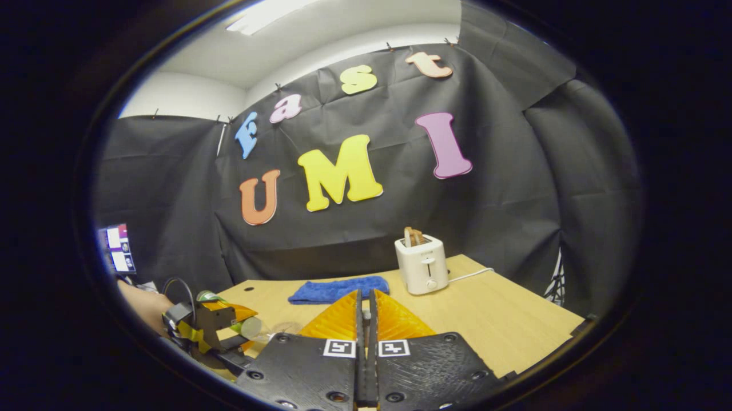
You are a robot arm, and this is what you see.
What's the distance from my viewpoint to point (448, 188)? 24.0in
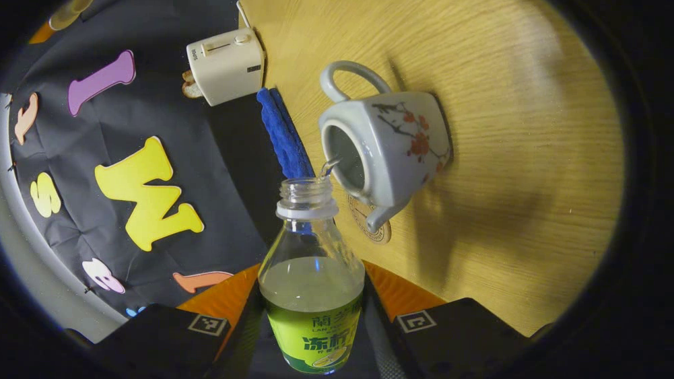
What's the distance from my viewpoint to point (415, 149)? 3.2in
